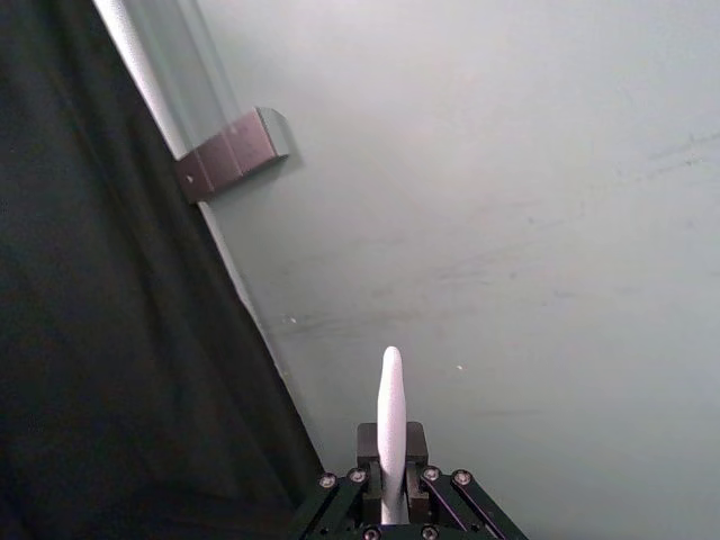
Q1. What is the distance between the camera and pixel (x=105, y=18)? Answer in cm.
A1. ~83.7 centimetres

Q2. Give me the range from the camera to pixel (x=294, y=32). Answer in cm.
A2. ~69.7 centimetres

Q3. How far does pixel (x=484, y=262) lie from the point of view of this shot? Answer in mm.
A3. ~666 millimetres

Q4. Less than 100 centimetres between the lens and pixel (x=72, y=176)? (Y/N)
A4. Y

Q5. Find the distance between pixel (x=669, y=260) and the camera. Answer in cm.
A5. ~54.3 centimetres

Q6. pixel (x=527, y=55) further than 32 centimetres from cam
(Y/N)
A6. Y

